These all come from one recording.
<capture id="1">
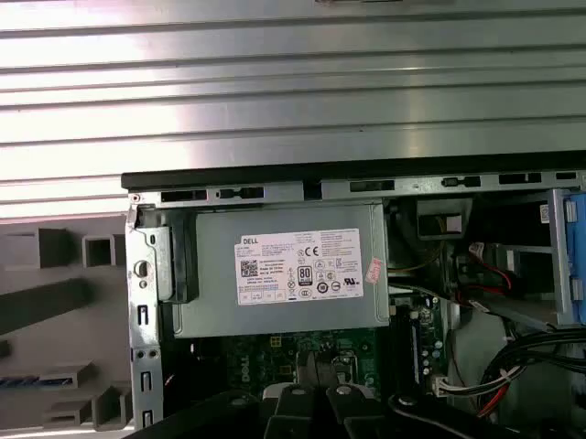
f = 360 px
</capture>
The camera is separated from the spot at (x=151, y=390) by 8.1 inches.
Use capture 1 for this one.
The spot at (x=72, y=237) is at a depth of 14.6 inches.
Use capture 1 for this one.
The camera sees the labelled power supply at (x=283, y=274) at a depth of 8.8 inches.
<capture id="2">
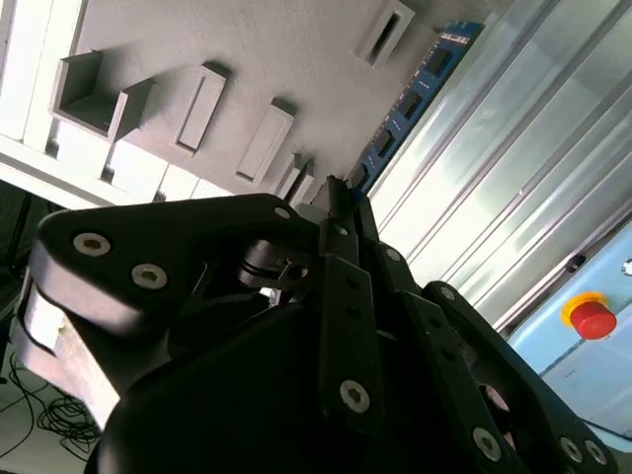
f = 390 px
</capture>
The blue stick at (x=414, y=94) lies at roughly 6.0 inches from the camera.
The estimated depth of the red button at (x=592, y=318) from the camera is 11.5 inches.
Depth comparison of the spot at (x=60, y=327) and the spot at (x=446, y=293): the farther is the spot at (x=446, y=293).
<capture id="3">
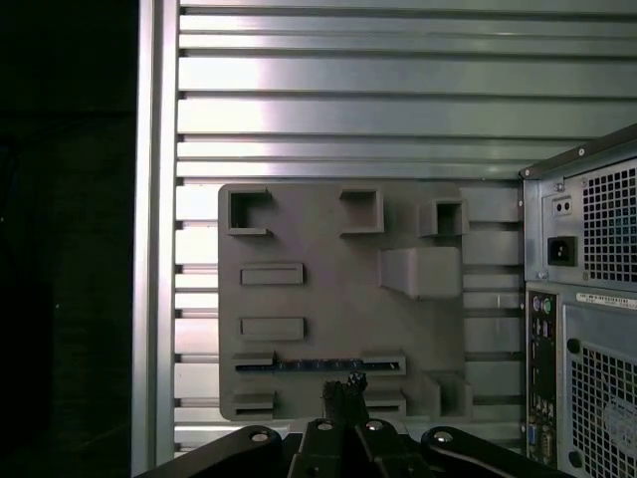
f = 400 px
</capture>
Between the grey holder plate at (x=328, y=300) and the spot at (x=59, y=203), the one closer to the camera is the grey holder plate at (x=328, y=300).
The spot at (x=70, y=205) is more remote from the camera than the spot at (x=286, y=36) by 30.7 inches.
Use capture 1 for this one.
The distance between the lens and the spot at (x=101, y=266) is 14.6 inches.
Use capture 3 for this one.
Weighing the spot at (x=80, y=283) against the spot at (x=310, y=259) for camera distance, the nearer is the spot at (x=310, y=259).
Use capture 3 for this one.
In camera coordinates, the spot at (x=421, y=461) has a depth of 3.6 inches.
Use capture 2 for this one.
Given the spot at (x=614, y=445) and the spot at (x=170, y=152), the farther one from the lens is the spot at (x=614, y=445).
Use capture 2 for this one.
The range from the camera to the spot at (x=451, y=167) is 11.2 inches.
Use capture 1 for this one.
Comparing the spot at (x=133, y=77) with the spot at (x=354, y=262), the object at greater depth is the spot at (x=133, y=77).
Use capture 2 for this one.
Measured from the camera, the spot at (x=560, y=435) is 3.3 inches away.
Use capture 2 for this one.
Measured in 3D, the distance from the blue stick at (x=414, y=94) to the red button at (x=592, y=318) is 9.9 inches.
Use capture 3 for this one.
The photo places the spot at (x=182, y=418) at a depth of 13.8 inches.
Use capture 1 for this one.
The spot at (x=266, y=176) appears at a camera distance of 8.4 inches.
